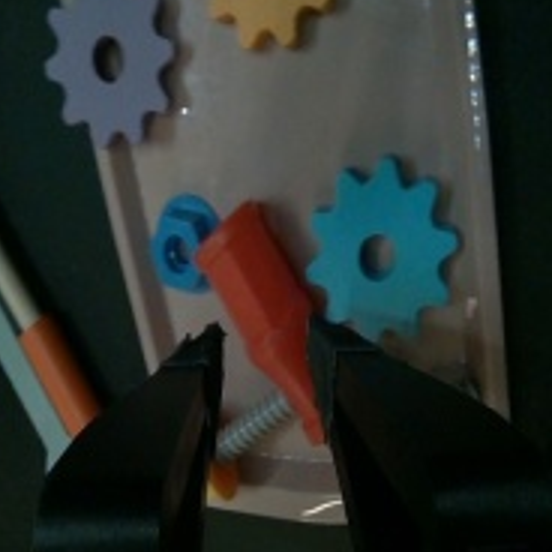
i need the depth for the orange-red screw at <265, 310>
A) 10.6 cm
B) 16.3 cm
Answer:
B
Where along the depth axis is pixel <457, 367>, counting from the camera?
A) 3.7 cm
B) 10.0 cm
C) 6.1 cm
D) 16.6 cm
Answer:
D
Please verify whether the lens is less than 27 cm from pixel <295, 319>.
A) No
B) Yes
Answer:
B
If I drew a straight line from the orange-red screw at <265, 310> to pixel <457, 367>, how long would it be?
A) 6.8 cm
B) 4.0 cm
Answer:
A
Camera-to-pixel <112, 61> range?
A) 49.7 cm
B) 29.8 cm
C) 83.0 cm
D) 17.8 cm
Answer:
D
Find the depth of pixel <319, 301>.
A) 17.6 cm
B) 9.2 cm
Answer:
A
